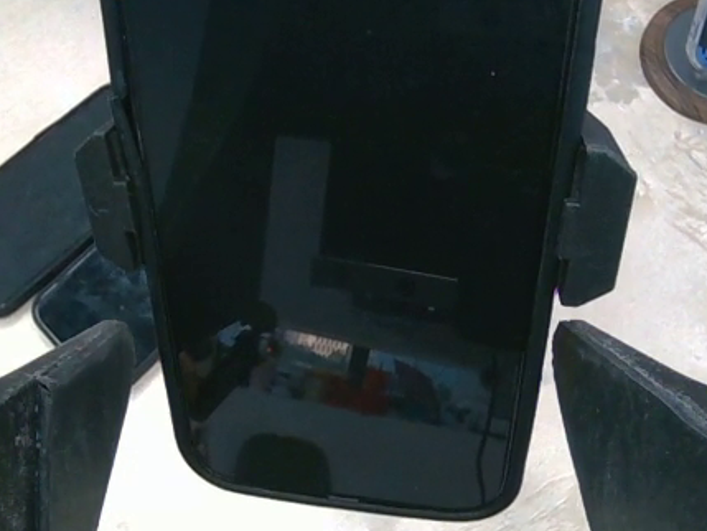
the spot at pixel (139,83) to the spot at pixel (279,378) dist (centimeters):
6.1
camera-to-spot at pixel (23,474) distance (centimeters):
9.9
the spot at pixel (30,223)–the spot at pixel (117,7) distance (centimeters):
33.9
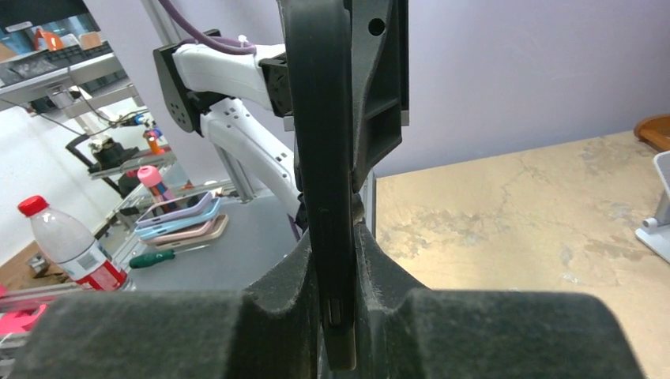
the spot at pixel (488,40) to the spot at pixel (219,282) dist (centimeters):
62.7
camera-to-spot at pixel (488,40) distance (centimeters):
58.6
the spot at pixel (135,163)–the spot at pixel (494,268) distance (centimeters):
144.6
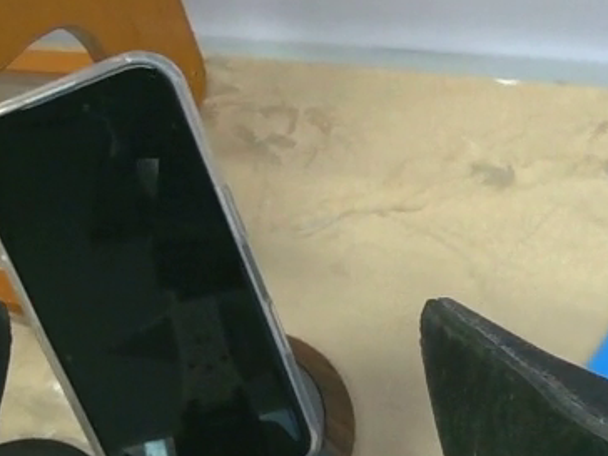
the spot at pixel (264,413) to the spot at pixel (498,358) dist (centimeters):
14.2
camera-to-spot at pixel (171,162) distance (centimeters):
21.7
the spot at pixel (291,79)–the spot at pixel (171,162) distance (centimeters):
24.4
